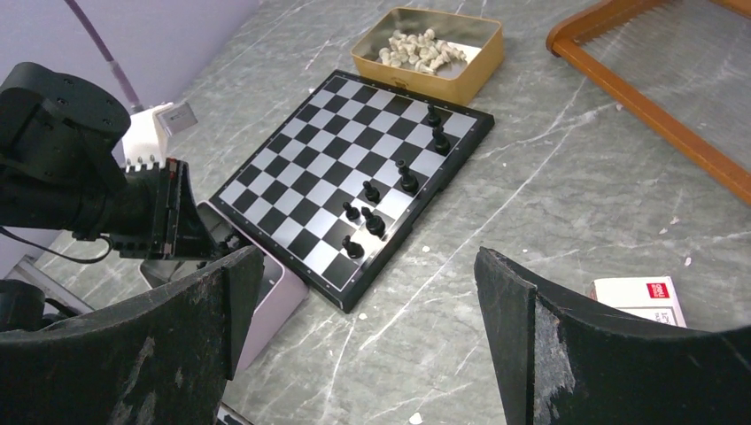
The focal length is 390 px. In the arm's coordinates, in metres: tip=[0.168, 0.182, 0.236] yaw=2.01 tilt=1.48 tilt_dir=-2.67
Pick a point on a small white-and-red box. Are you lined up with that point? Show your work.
Small white-and-red box: at (641, 297)
Where the gripper would land, going straight down: (462, 378)
Gap right in the image ~ 0.144 m
Gap up in the image ~ 0.041 m
Image right, in the arm's axes = (cos(yaw), sin(yaw)) = (cos(2.01), sin(2.01)) = (-0.425, 0.905)
Image up, in the arm's axes = (-sin(yaw), cos(yaw)) = (-0.905, -0.425)
Move = gap right * image right + gap up * image up = 0.144 * (-0.425, 0.905) + 0.041 * (-0.905, -0.425) = (-0.098, 0.113) m
Target = tip + move = (0.168, 0.182) + (-0.098, 0.113) = (0.070, 0.295) m
Length of the move = sqrt((-0.098)**2 + 0.113**2) = 0.150 m
Lined up (within 0.02 m)? 0.150 >= 0.02, so no
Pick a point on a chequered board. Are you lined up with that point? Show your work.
Chequered board: at (311, 177)
Where the gripper would land, going straight down: (462, 378)
Gap right in the image ~ -0.163 m
Gap up in the image ~ 0.246 m
Image right, in the arm's axes = (cos(yaw), sin(yaw)) = (cos(2.01), sin(2.01)) = (-0.425, 0.905)
Image up, in the arm's axes = (-sin(yaw), cos(yaw)) = (-0.905, -0.425)
Move = gap right * image right + gap up * image up = -0.163 * (-0.425, 0.905) + 0.246 * (-0.905, -0.425) = (-0.153, -0.252) m
Target = tip + move = (0.168, 0.182) + (-0.153, -0.252) = (0.015, -0.070) m
Length of the move = sqrt((-0.153)**2 + (-0.252)**2) = 0.295 m
Lined up (within 0.02 m)? 0.295 >= 0.02, so no
